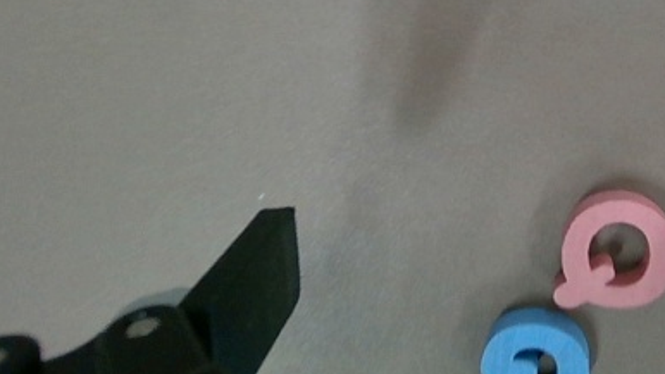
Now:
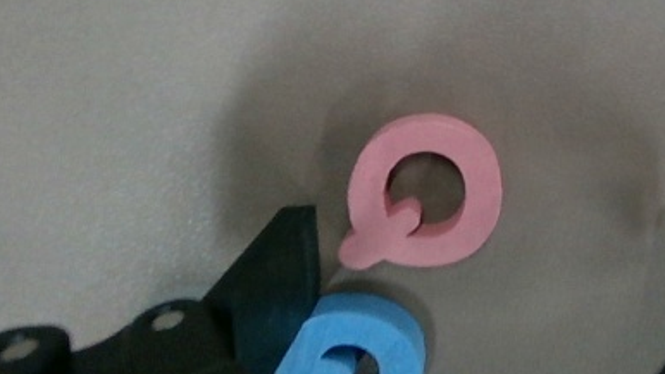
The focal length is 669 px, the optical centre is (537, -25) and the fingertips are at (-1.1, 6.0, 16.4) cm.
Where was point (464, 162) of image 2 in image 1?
[649, 231]
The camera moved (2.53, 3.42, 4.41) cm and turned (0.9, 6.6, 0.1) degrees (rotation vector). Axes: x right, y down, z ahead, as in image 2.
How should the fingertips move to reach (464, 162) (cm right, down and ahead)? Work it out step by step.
Match in image 1: (649, 231)
Lens distortion: small
With the camera's turn undone = (649, 231) rotated by (-0.9, -6.6, -0.1) degrees = (572, 240)
Parallax in x = 572 − 464 = 108 px
Pixels from centre = 572 − 537 = 35 px
Depth = (focal length × move right − pixels from centre × move ahead) ÷ parallax = (669 × 2.53 − 35 × 4.41) ÷ 108 = (1692.57 − 154.35) ÷ 108 = 1538.22 ÷ 108 = 14.2 cm
Right of the camera = (x − centre x) × depth ÷ focal length = (464 − 537) × 14.2 ÷ 669 = -1.5 cm
Down from the camera = (y − centre y) × depth ÷ focal length = (162 − (-25)) × 14.2 ÷ 669 = 4.0 cm
Offset = (right, down, depth) − fingertips = (-1.5, 4.0, 14.2) − (-1.1, 6.0, 16.4) = (-0.4, -2.0, -2.2) cm
Would the fingertips close on that exact spot? no
